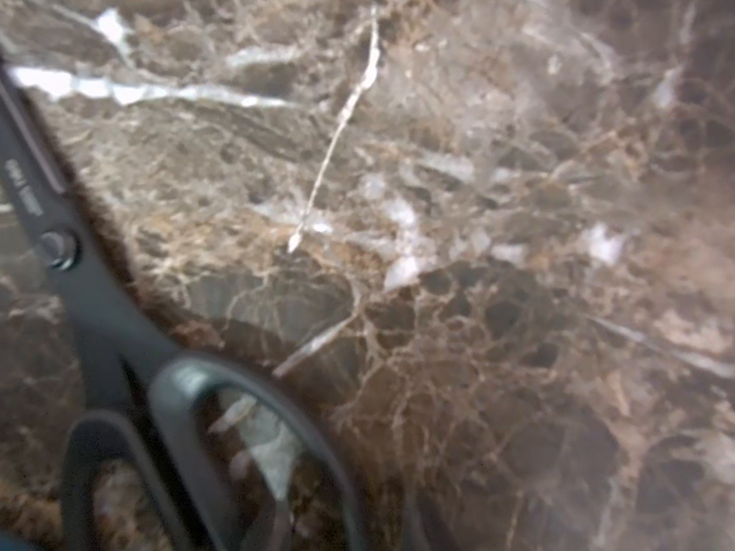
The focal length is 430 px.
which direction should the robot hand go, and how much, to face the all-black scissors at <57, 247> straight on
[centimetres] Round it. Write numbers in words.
seven centimetres to the left and five centimetres up
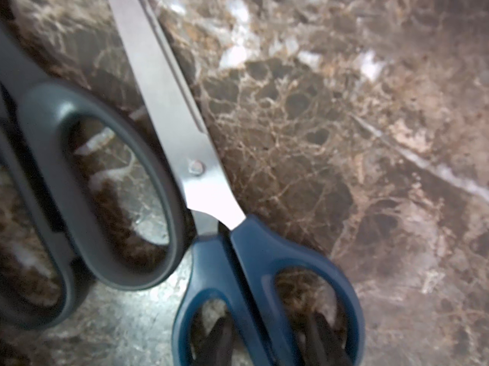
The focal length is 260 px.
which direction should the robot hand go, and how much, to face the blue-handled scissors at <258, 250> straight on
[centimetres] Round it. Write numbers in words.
zero centimetres to the left and three centimetres up
